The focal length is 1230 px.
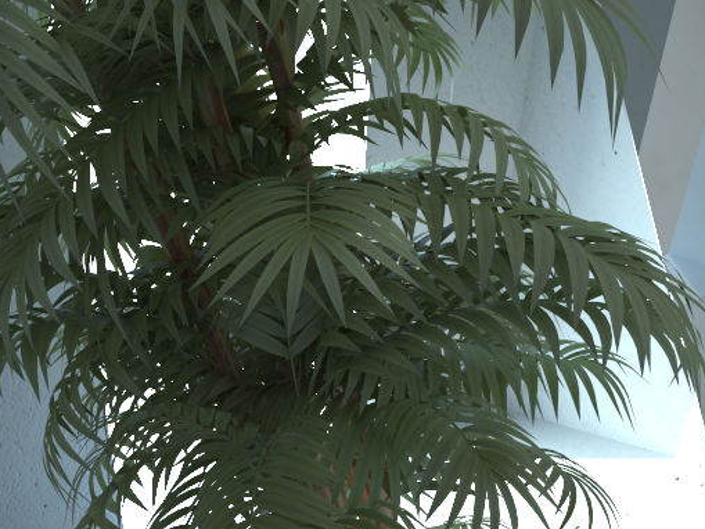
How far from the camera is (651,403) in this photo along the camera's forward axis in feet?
9.37

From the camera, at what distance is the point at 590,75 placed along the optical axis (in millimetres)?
2640

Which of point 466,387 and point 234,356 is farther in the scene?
point 234,356

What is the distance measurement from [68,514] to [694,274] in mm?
1562

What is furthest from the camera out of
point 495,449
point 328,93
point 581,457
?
point 581,457

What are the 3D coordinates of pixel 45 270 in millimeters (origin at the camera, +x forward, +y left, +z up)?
(1149, 285, -6)

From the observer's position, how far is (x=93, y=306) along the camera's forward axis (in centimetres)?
131

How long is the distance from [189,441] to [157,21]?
43 centimetres

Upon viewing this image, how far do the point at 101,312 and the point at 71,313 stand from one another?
1.2 inches

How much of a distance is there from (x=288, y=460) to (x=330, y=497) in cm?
23

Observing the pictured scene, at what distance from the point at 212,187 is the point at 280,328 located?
165 millimetres

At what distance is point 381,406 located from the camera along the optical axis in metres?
1.17

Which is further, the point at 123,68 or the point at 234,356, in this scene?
the point at 234,356

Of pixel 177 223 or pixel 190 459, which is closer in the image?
pixel 177 223

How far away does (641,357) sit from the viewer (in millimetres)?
1082

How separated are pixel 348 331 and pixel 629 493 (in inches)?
63.7

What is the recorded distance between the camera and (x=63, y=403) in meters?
1.19

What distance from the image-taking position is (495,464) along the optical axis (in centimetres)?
104

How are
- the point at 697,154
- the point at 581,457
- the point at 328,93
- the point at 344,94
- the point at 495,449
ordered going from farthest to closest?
1. the point at 581,457
2. the point at 344,94
3. the point at 697,154
4. the point at 328,93
5. the point at 495,449

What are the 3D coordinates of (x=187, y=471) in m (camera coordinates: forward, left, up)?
(1.33, 0.18, -0.22)

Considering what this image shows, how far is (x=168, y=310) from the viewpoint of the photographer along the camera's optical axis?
3.96 ft

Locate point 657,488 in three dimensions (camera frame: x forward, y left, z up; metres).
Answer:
(2.72, -0.68, -0.50)

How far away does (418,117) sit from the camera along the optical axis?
3.79 ft
